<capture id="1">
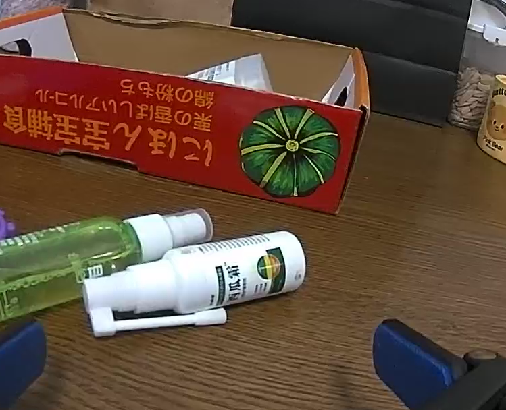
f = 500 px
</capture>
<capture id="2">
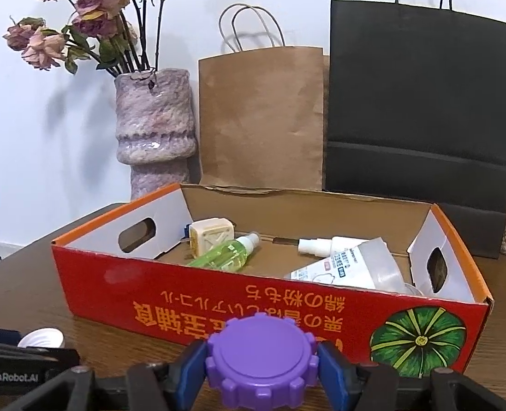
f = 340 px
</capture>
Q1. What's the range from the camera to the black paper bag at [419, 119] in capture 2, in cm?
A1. About 38.5 centimetres.

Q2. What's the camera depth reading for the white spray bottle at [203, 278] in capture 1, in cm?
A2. It's 20.2 centimetres away.

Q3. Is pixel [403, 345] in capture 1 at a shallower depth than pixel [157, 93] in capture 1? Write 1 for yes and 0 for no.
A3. 1

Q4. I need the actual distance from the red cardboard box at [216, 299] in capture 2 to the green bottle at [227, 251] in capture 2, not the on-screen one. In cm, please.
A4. 13.1 centimetres

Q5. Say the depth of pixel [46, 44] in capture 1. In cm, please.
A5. Close to 47.6 centimetres.

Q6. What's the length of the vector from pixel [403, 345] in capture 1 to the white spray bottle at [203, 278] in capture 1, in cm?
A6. I get 10.2 centimetres.

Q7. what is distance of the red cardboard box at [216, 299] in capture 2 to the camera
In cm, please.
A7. 20.9 centimetres, roughly.

